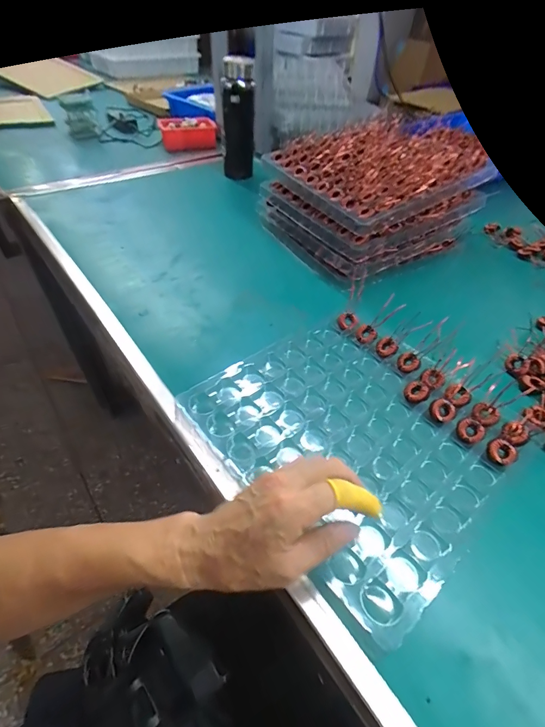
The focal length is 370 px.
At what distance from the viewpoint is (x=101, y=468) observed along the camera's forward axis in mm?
1125

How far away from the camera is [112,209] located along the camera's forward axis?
2.396ft

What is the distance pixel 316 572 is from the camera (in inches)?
12.05

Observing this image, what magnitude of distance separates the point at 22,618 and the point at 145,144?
4.019 ft

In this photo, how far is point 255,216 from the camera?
28.73 inches

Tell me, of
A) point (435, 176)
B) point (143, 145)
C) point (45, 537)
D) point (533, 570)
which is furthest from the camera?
point (143, 145)

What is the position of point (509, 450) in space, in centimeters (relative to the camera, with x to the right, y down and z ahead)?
(24.0, 8.8, 37.1)

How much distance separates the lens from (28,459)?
1.097 m

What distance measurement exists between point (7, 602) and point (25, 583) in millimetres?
19

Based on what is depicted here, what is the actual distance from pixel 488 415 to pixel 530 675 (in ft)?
0.727

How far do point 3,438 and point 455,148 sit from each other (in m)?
1.431

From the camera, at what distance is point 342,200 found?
56.2 centimetres

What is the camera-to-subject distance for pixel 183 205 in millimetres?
864

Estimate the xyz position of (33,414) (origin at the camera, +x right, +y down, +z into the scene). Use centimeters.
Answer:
(-88.9, 18.9, 136.8)

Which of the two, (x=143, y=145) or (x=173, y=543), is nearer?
(x=173, y=543)

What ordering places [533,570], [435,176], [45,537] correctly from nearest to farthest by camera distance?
[45,537] < [533,570] < [435,176]

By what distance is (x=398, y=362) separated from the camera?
464mm

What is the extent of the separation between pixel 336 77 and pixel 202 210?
497 millimetres

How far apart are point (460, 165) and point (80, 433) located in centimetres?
124.7

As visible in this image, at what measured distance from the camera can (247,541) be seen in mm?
240

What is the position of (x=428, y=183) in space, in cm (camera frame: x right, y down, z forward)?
(23.9, -27.7, 56.4)

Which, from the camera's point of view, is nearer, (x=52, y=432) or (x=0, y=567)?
(x=0, y=567)
